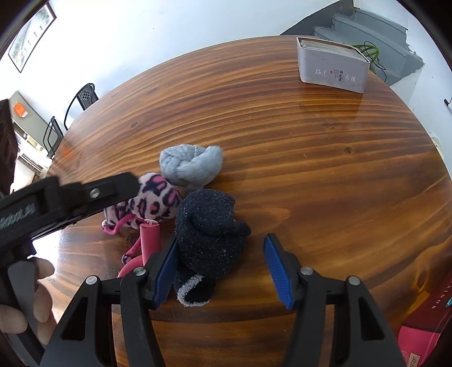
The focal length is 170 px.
Planning a pinch grasp: is the navy sock seen at (211, 231) narrower than the 27 mm finger gap? Answer yes or no. no
Which sits further from the lens, the grey tin or the navy sock seen at (211, 231)? Reply in plain English. Seen from the camera, of the navy sock seen at (211, 231) and the grey tin the further one is the grey tin.
